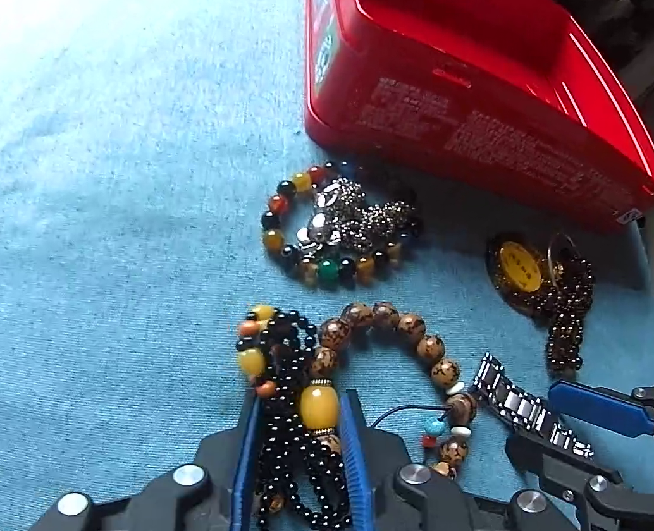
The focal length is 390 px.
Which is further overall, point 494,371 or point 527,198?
point 527,198

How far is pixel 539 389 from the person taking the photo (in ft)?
0.528

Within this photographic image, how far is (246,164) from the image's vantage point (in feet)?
0.514

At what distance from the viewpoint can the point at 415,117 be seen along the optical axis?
0.153 metres

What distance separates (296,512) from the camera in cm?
10.7

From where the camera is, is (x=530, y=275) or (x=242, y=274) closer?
(x=242, y=274)

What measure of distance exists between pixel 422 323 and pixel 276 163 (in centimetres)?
8.9

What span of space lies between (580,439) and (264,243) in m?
0.187

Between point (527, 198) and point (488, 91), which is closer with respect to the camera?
point (488, 91)

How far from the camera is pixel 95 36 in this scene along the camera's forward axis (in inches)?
6.39

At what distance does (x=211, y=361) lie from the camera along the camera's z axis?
0.122 meters

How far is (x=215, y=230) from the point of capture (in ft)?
0.461

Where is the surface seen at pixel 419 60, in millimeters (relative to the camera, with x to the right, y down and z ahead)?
(34, -75, 125)

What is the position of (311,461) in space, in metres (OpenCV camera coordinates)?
(-0.004, 0.060, 0.109)

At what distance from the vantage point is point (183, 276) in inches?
5.11

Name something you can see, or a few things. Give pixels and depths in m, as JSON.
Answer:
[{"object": "open red tin", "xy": [459, 60], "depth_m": 0.124}, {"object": "big amber bead", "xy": [319, 408], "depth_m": 0.112}]

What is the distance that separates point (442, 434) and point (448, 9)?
0.352m

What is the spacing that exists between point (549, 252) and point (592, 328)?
5.9 centimetres
